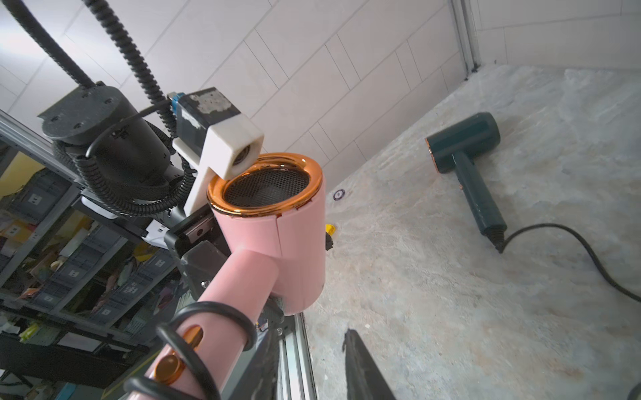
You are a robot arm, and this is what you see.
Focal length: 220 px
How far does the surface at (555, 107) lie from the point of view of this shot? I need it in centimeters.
42.0 cm.

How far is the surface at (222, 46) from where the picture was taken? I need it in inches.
22.2 in.

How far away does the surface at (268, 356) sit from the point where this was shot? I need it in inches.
3.1 in.

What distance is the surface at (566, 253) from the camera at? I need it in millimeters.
295 mm.

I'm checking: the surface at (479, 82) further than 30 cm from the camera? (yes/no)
Yes.

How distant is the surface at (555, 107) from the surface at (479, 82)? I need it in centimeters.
21.7 cm.

